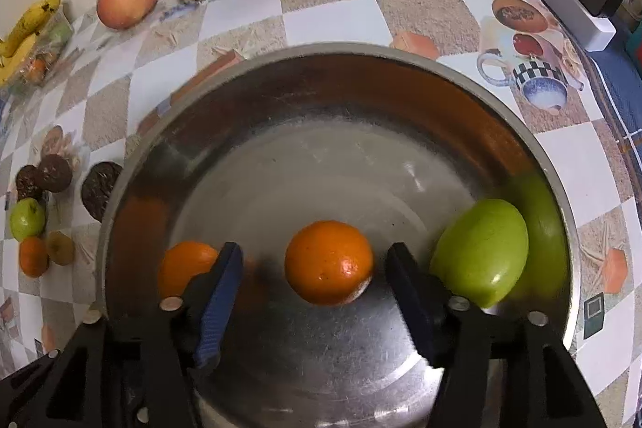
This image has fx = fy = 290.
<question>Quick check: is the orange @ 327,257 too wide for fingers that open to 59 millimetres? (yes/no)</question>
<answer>no</answer>
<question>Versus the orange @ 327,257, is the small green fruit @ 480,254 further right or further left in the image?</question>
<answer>right</answer>
